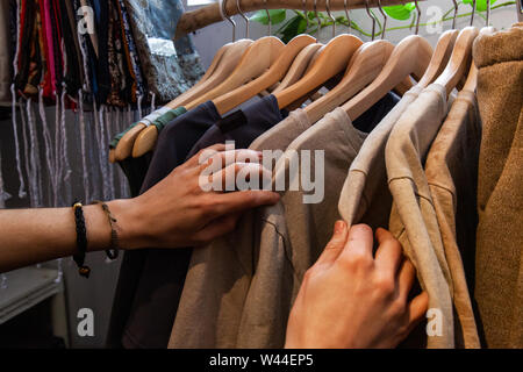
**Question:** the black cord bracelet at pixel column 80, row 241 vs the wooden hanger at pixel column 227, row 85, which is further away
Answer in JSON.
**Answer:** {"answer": "wooden hanger"}

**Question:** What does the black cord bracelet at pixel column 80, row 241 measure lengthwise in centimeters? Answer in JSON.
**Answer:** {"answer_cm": 8.5}

